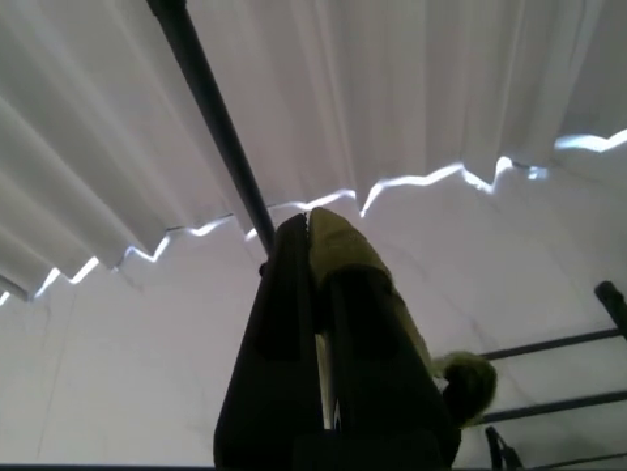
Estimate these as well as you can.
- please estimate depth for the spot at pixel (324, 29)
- approximately 101.6 cm
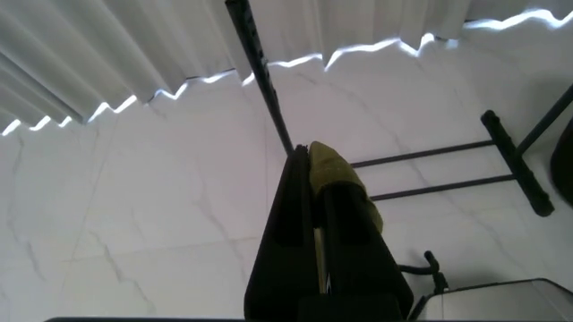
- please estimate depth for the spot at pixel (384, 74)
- approximately 131.3 cm
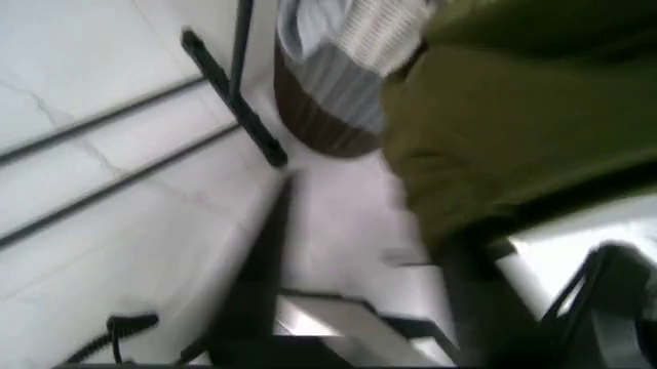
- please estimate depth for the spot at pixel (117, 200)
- approximately 65.6 cm
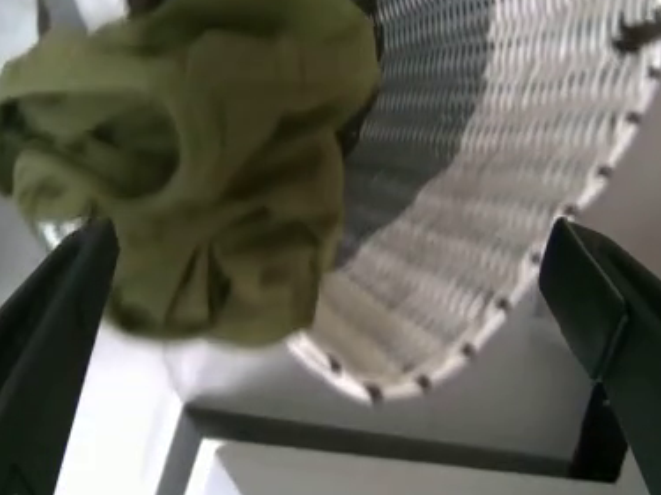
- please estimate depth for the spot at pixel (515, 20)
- approximately 44.3 cm
